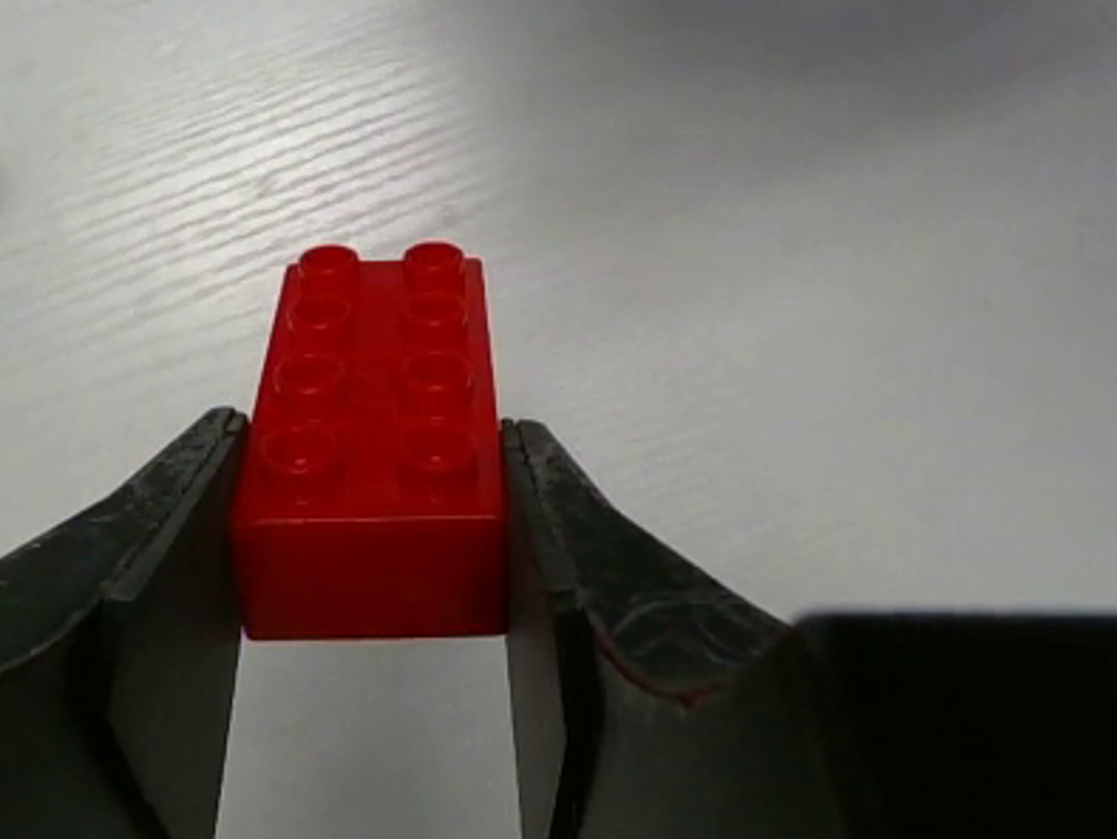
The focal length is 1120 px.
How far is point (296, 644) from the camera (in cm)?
28.0
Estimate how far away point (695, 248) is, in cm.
29.2
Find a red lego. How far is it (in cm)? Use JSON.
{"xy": [372, 505], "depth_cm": 12.7}
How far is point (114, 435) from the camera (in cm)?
28.2
